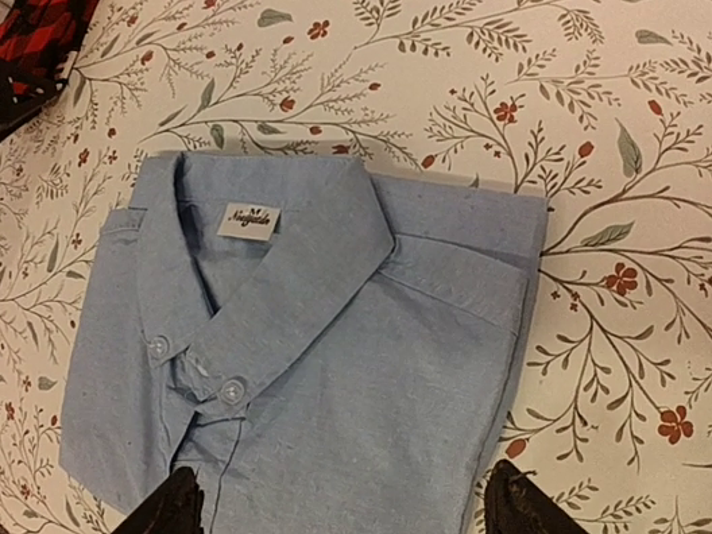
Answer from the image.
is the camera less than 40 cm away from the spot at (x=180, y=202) Yes.
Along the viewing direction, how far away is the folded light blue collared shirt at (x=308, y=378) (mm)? Roughly 212 mm.
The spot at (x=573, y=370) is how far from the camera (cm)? Roughly 19.6 cm.
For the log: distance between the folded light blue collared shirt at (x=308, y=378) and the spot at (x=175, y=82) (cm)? Roughly 25.6 cm.
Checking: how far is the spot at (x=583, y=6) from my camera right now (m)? Roughly 0.224 m.
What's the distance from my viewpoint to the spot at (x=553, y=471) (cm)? Roughly 18.9 cm.
